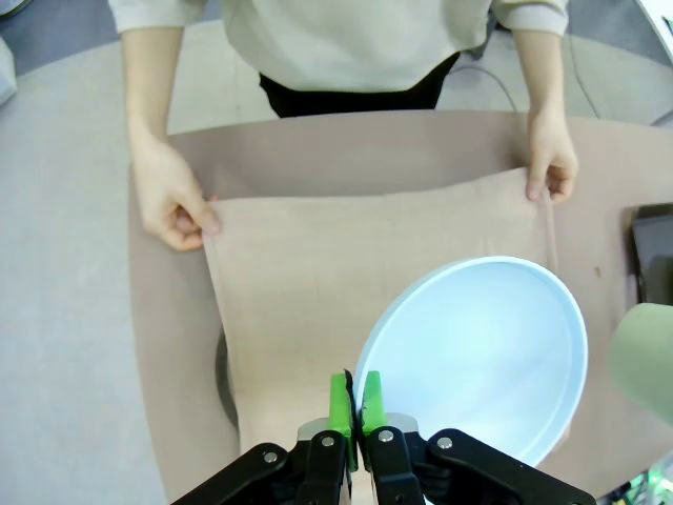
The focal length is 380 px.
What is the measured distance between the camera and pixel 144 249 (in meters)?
0.392

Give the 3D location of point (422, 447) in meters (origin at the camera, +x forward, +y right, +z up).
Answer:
(0.101, 0.027, -0.055)

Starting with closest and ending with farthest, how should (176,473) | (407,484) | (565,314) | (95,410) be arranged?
(407,484) → (565,314) → (176,473) → (95,410)

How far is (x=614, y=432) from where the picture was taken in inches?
15.98

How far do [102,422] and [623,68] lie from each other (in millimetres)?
2988

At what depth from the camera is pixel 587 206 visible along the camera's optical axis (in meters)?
0.459

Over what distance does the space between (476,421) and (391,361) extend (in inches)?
2.29

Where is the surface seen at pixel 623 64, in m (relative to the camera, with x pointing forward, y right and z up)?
(1.532, 1.713, 1.144)

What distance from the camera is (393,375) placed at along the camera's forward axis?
0.500 ft

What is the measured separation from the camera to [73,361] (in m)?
1.048

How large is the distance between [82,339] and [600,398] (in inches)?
53.89

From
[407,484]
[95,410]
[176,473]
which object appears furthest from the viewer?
[95,410]

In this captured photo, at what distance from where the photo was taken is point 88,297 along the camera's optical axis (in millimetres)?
1092

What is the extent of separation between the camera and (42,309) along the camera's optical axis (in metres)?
1.050

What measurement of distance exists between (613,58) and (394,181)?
7.081 ft

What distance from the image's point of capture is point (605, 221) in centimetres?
45.5

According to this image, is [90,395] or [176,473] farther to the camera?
[90,395]

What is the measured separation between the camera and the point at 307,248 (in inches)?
16.16

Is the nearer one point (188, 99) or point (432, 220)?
point (432, 220)

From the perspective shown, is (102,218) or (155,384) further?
(102,218)

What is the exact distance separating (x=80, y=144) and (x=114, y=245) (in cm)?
43.3

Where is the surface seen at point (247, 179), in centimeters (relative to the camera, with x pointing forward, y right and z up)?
(42.4, -9.4, 9.3)

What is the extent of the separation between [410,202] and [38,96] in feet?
5.311
